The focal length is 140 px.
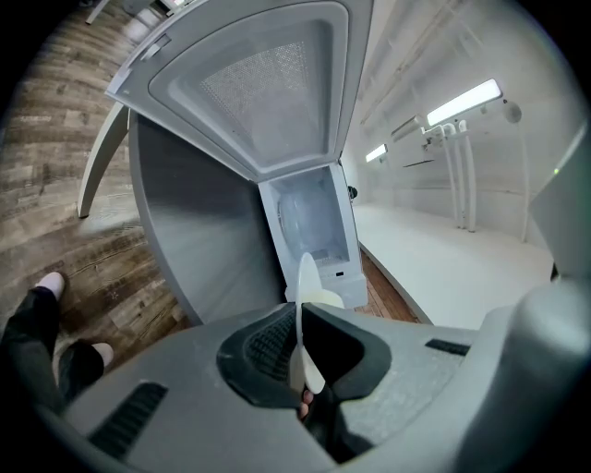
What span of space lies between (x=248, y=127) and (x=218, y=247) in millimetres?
192

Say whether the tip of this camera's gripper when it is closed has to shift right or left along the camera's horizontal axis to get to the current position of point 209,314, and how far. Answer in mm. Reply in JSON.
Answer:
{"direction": "left", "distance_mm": 121}

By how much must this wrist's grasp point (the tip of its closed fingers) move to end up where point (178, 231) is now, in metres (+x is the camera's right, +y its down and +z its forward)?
(-0.148, -0.058, 0.027)

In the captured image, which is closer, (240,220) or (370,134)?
(240,220)

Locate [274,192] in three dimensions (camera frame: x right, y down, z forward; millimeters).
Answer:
(-69, -132, 423)

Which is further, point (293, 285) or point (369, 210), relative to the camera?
point (369, 210)

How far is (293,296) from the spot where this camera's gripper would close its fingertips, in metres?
0.32

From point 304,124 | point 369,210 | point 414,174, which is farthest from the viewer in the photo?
point 369,210

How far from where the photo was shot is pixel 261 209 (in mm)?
417

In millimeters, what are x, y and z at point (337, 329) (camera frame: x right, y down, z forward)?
(23, 53, 68)

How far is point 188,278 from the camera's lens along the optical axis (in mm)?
137

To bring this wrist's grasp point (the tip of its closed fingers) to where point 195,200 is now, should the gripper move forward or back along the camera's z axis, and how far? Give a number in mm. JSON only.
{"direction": "forward", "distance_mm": 60}

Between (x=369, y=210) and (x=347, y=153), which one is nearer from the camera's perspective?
(x=369, y=210)

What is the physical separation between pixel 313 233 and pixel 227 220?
460 mm

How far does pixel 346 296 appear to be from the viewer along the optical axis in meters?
0.38

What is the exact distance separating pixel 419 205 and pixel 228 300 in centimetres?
345.7

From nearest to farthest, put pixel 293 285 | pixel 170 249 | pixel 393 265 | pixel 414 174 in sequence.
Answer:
pixel 170 249
pixel 293 285
pixel 393 265
pixel 414 174

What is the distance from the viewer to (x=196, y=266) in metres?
0.15

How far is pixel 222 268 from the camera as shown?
0.20 m

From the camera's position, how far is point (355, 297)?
375mm

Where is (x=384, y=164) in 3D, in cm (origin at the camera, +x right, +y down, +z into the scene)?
(235.1, -188.1, 315.9)

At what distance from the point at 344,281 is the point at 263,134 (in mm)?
401

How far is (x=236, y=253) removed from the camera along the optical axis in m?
0.25

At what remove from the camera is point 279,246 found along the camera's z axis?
0.41 metres

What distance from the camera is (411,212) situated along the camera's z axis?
238.0 cm

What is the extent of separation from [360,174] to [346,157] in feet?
2.39

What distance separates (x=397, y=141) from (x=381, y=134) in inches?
54.30
